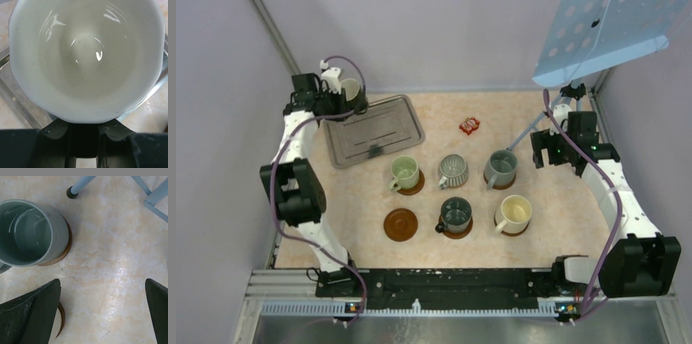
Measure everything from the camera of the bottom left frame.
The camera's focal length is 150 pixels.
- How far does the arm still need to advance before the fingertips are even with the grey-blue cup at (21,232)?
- Roughly 0.135 m.
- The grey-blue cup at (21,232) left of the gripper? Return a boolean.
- true
